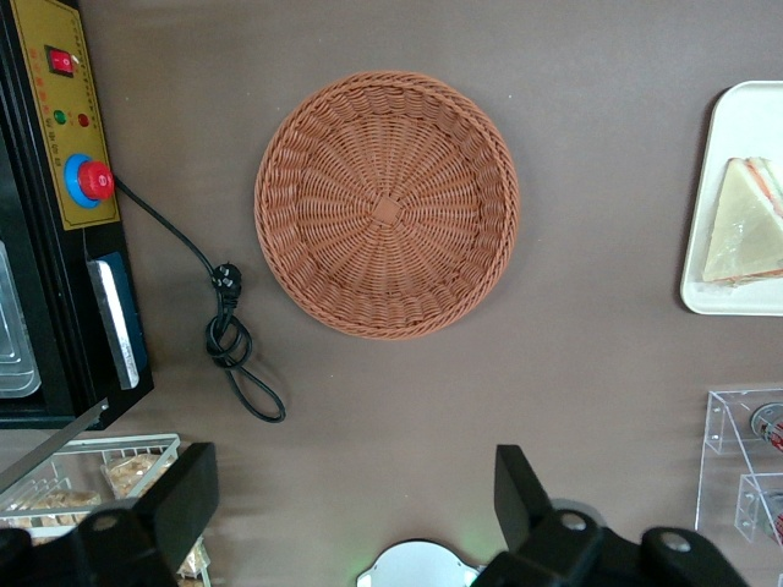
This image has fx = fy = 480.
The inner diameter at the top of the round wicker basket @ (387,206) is 27.3 cm.
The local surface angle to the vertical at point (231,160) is 90 deg.
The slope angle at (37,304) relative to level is 7 deg.
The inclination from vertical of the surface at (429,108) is 28 deg.
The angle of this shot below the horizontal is 75 deg.
